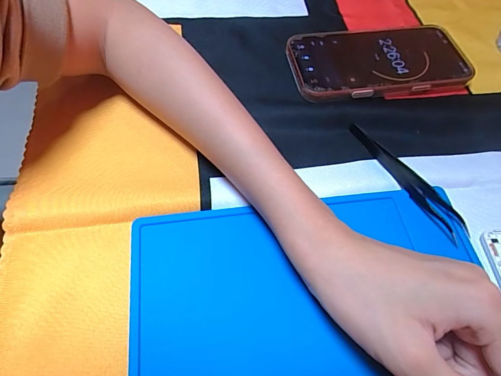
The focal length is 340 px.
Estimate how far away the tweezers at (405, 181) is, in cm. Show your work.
Edges: (349, 125), (455, 234)
True size across the line of sight ≈ 11.5 cm
Size in pixels = √((455 - 349)² + (234 - 125)²) = 152 px
Depth = focal length × true size / size in pixels = 340 × 11.5 / 152 = 25.7 cm
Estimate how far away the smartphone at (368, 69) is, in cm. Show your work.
Edges: (291, 71), (467, 59)
True size across the line of sight ≈ 16.7 cm
Size in pixels = √((467 - 291)² + (71 - 59)²) = 176 px
Depth = focal length × true size / size in pixels = 340 × 16.7 / 176 = 32.3 cm
